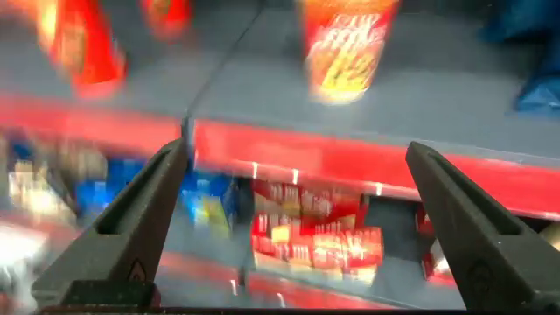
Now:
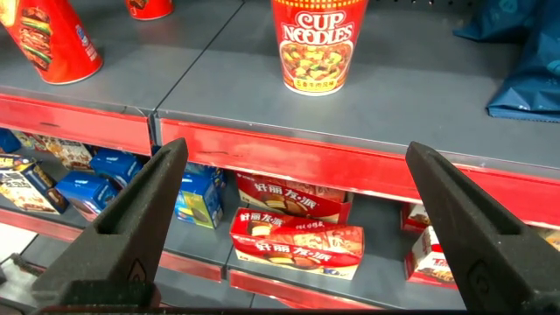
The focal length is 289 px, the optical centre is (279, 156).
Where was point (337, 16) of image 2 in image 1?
[373, 16]
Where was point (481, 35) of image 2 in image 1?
[504, 36]
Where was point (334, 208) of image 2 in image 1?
[351, 208]
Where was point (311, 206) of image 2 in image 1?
[328, 207]
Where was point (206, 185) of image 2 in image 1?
[224, 187]
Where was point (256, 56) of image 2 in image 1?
[281, 58]
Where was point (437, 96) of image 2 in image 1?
[465, 95]
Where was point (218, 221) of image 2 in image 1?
[234, 224]
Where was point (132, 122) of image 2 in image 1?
[164, 124]
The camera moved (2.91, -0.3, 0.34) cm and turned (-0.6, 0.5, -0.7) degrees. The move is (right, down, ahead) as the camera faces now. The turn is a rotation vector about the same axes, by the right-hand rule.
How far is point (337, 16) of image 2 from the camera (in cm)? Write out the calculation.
Match in image 1: (373, 16)
Lens distortion: small
Without the rotation = (373, 16) rotated by (0.6, -0.5, 0.7) degrees = (372, 14)
Disparity in x = 372 - 337 = 35 px
Pixels from centre = 372 - 279 = 93 px
Depth = (focal length * move right - pixels from centre * move ahead) / disparity = (289 * 2.91 - 93 * 0.34) / 35 = (840.99 - 31.62) / 35 = 809.37 / 35 = 23.1 cm
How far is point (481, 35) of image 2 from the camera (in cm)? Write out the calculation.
Match in image 1: (504, 36)
Lens distortion: small
Without the rotation = (504, 36) rotated by (0.6, -0.5, 0.7) degrees = (502, 36)
Disparity in x = 502 - 481 = 21 px
Pixels from centre = 502 - 279 = 223 px
Depth = (focal length * move right - pixels from centre * move ahead) / disparity = (289 * 2.91 - 223 * 0.34) / 21 = (840.99 - 75.82) / 21 = 765.17 / 21 = 36.4 cm
